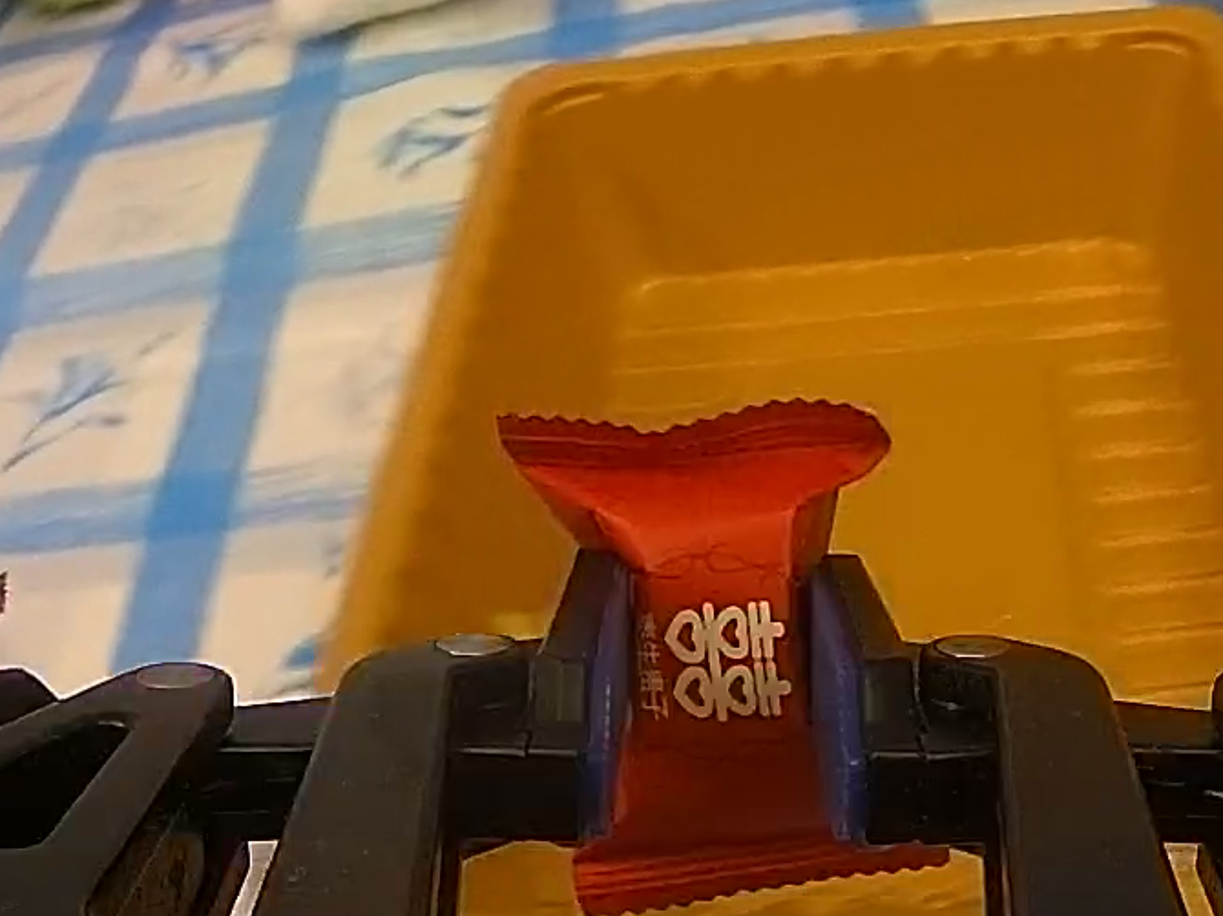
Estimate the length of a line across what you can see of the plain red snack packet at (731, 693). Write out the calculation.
True size ≈ 5.1 cm
Opposite edges: (692, 425), (760, 887)
Apparent size = √((760 − 692)² + (887 − 425)²) = 467 px
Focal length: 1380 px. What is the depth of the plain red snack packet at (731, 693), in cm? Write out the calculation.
Depth = focal length × true size / apparent size = 1380 × 5.1 / 467 = 15.1 cm
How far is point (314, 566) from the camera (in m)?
0.36
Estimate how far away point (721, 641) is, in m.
0.14
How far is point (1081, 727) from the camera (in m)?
0.08
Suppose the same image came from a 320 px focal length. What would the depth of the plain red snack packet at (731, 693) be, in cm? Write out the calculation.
Depth = focal length × true size / apparent size = 320 × 5.1 / 467 = 3.5 cm
